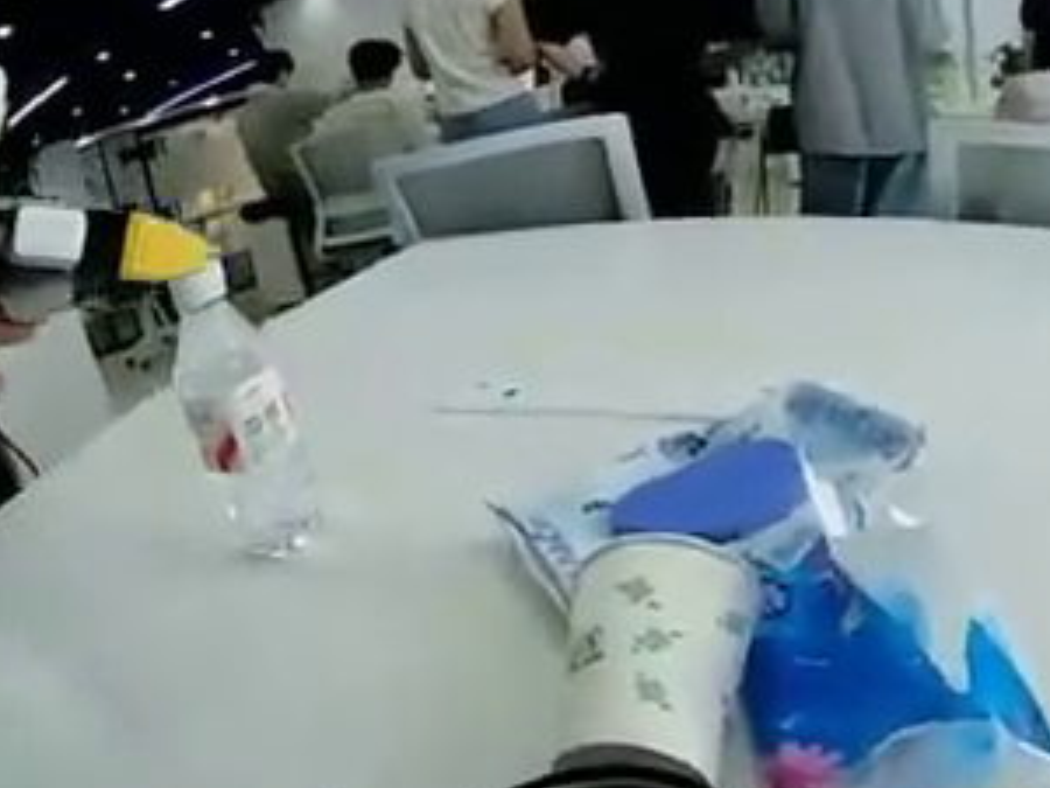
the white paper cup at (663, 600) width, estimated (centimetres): 5.8
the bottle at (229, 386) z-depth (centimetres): 36.7
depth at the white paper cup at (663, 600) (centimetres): 24.9
